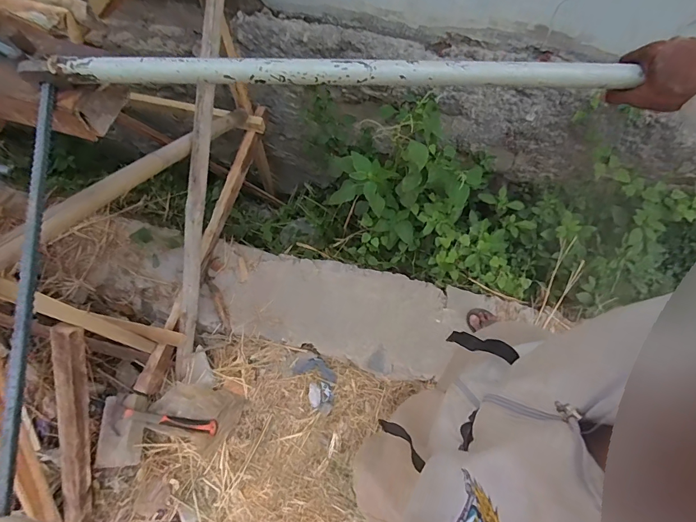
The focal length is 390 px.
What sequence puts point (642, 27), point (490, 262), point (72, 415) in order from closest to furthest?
1. point (72, 415)
2. point (642, 27)
3. point (490, 262)

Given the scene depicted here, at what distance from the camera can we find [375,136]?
70.71 inches

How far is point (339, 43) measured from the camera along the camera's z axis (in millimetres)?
1459

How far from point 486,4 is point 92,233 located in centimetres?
169.9

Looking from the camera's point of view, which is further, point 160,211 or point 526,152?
point 160,211

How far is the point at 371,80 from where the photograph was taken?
498 millimetres

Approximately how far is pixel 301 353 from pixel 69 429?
71.1 cm

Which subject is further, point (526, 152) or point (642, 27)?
point (526, 152)

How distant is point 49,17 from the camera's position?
24.69 inches

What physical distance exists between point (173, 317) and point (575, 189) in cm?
173.0

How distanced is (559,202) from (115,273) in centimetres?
191.5

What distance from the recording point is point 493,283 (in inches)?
59.10

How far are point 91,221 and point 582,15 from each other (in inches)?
76.04

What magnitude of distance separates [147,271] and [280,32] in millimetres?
1063

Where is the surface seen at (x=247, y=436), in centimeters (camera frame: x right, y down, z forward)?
(-34.9, 60.8, 134.0)

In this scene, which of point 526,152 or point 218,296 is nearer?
point 218,296

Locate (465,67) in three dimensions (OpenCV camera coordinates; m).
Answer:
(0.149, -0.246, 0.490)

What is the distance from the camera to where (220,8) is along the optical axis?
1171 millimetres

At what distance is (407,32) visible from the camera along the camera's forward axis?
141.2 centimetres

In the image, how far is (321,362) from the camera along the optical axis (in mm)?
1415

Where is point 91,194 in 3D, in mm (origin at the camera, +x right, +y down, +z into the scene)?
(-624, -162, 941)

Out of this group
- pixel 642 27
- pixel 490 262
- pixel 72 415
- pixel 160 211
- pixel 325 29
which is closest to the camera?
pixel 72 415

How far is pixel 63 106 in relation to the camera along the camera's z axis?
0.510 m
